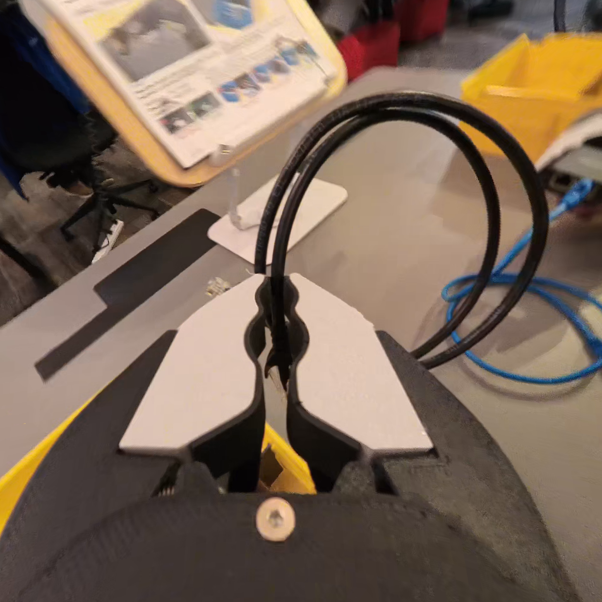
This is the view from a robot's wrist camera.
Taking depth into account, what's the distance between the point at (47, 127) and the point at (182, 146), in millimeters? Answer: 1746 mm
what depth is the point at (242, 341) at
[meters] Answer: 0.089 m
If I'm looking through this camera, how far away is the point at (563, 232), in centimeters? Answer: 43.8 cm
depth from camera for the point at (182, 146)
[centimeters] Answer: 35.8 cm
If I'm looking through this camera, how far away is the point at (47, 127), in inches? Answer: 58.2 in
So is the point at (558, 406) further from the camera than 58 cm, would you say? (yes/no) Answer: no
